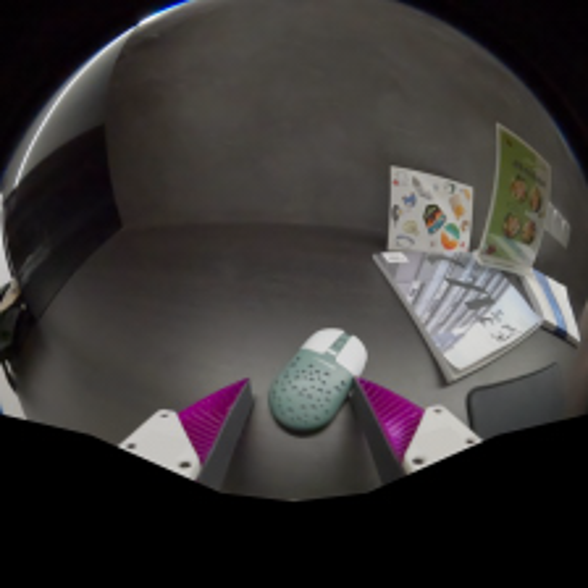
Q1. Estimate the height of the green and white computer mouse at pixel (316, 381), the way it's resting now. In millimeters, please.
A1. around 47 mm

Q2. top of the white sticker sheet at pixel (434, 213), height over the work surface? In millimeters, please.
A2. around 140 mm

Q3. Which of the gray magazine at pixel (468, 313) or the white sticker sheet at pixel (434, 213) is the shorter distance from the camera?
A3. the gray magazine

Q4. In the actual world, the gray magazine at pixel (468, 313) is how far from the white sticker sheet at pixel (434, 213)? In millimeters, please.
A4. around 205 mm

